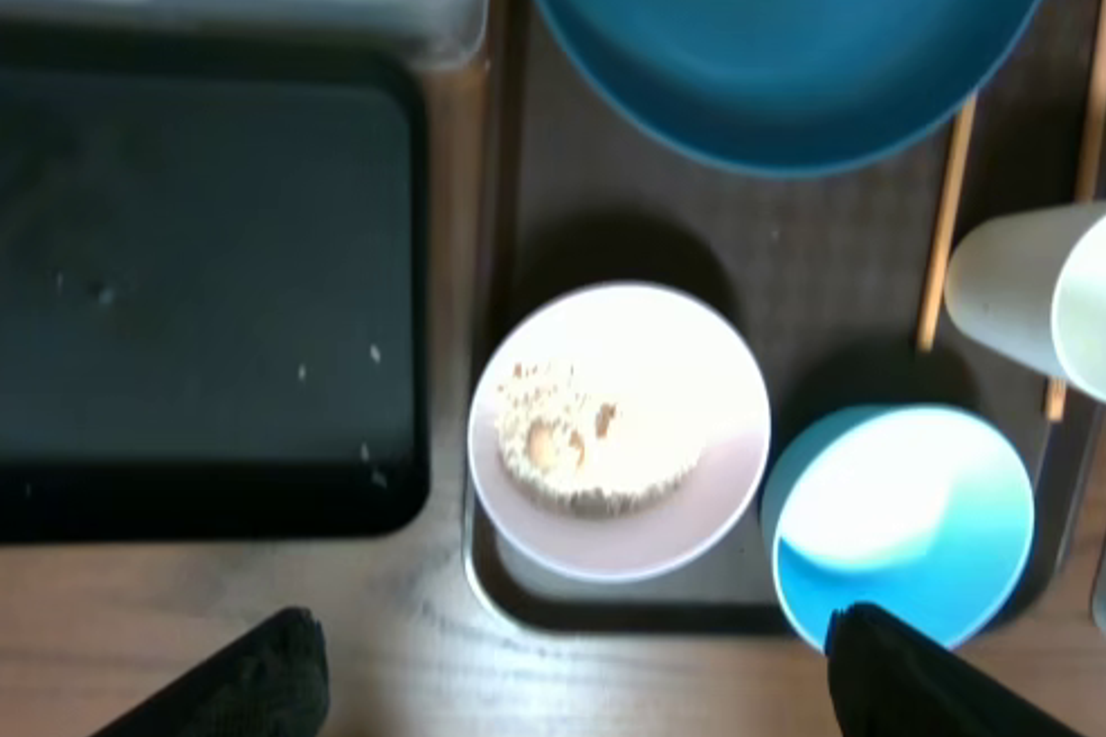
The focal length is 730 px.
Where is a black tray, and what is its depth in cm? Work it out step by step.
Position in the image: (140, 196)
Edge pixels: (138, 32), (138, 538)
Size in the image = 538 - 32 = 506 px
True size ≈ 19.9 cm
Distance from the camera = focal length · true size / size in the image = 730 · 19.9 / 506 = 28.7 cm
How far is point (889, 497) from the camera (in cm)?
35.3
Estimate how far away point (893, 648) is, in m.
0.07
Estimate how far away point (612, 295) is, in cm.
27.6
